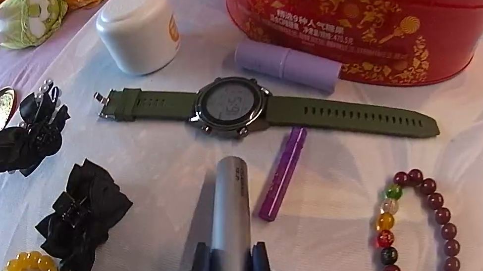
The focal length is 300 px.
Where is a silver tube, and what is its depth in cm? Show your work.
Pixel: (230, 222)
Edges: (211, 234), (250, 234)
Span in the image = 250 - 211 = 39 px
Physical span ≈ 1.8 cm
Depth = focal length × physical span / span in the image = 300 × 1.8 / 39 = 13.8 cm
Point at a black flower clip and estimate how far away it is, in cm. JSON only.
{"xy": [84, 212], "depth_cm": 15.7}
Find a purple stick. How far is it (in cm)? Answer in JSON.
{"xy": [282, 173], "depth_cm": 16.8}
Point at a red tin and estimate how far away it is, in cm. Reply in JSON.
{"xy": [354, 15], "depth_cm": 15.2}
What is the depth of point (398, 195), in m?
0.153
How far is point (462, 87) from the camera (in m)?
0.185
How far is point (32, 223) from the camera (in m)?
0.187
